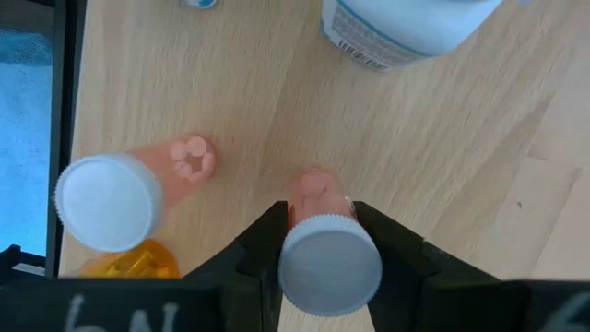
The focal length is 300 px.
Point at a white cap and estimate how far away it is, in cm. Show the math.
Pixel: (330, 268)
Edges: (279, 265), (381, 265)
Span in the image = 381 − 279 = 102 px
Physical span ≈ 2.5 cm
Distance = focal length × physical span ÷ span in the image = 300 × 2.5 ÷ 102 = 7.4 cm
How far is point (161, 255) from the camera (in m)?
0.14
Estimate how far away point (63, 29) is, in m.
0.17
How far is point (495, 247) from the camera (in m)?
0.18
